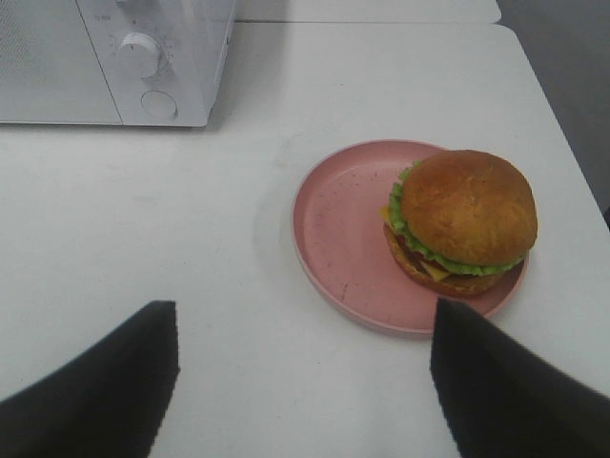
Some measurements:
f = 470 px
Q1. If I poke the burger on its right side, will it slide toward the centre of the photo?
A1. yes

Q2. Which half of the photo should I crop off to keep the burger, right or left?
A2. left

